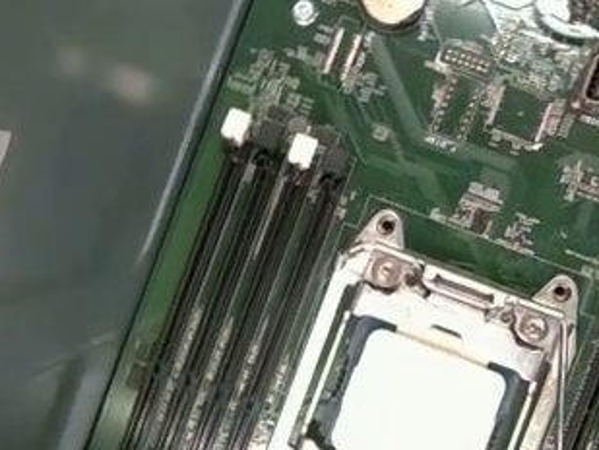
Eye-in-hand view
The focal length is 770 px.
Operator: So how far is the point at x=161, y=32 from the cpu @ x=415, y=408? Tell me briefly.
Robot: It's about 12.6 cm.
Operator: ok so the point at x=140, y=171 and the point at x=183, y=224, which one is further away from the camera in this shot
Tell me briefly.
Robot: The point at x=183, y=224 is the more distant one.
Operator: Say the depth of the cpu @ x=415, y=408. Tell me briefly.
Robot: About 22.4 cm from the camera.
Operator: Work out how far the point at x=227, y=276 is from the point at x=140, y=171. Tell me briefly.
Robot: It comes to 4.6 cm.
Operator: I want to know how far the point at x=192, y=20 is from the point at x=303, y=398. Tell me briefly.
Robot: I'd say 11.5 cm.
